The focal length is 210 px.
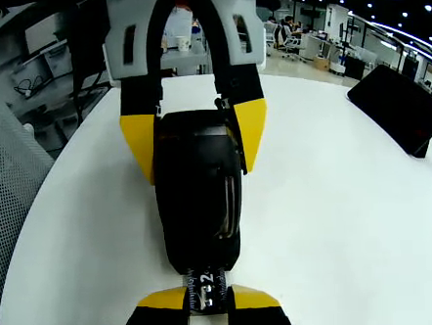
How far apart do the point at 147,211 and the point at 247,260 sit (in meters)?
0.091

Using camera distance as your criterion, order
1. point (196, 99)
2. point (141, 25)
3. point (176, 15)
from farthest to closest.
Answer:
point (176, 15), point (196, 99), point (141, 25)

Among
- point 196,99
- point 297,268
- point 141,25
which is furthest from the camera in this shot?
point 196,99

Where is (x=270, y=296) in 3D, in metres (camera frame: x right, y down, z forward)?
(0.027, 0.062, 0.082)

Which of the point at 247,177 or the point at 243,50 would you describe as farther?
the point at 247,177

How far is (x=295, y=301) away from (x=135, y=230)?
0.132 meters

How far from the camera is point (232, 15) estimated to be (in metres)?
0.101

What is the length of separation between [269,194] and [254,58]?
0.117 metres

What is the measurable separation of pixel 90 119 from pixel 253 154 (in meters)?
0.309

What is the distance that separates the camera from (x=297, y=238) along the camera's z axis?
147 mm

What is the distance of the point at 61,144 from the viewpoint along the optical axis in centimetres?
120.6

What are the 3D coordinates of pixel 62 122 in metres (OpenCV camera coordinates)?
(-1.032, -0.312, 1.128)

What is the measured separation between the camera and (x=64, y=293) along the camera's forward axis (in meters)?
0.100

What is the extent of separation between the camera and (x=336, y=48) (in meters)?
3.692

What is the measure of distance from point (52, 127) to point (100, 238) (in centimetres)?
147.9

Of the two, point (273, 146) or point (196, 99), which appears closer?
point (273, 146)

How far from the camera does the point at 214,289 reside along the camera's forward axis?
10.3cm

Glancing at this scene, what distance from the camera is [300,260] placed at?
0.132m

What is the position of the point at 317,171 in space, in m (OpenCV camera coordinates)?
(0.110, 0.007, 0.208)

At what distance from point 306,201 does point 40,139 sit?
1.701 m

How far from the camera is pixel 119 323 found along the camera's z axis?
0.092 m

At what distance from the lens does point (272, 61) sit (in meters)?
3.874

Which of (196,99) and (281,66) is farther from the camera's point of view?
(281,66)
